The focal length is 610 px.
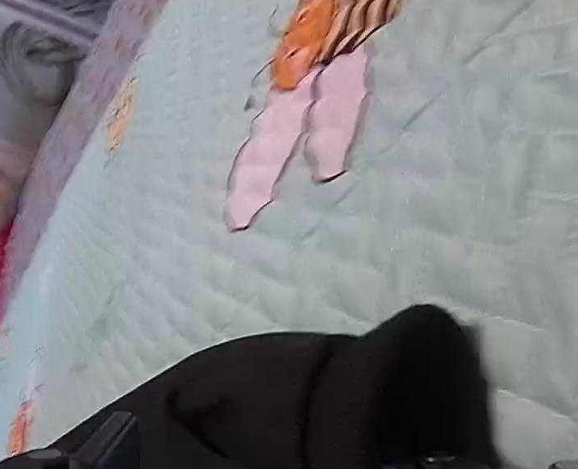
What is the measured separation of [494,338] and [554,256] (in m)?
0.03

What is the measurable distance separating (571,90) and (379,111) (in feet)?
0.30

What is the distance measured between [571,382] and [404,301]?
2.68 inches

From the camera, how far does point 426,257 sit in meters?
0.18

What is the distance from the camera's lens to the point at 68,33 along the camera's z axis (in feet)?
7.10

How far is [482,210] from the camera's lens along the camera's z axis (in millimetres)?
166

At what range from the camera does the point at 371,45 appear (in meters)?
0.25

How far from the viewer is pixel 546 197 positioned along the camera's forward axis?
0.14m

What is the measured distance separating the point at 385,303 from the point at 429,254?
2.2 centimetres

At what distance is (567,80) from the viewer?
0.15 m

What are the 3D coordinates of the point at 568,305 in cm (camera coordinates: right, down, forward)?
(6.4, 1.5, 12.9)

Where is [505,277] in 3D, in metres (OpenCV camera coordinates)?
(0.056, 0.010, 0.150)

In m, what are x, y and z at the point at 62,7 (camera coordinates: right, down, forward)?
(-0.839, -0.876, 2.095)

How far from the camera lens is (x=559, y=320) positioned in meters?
0.13

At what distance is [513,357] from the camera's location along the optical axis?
0.456 ft

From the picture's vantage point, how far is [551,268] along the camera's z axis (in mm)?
138
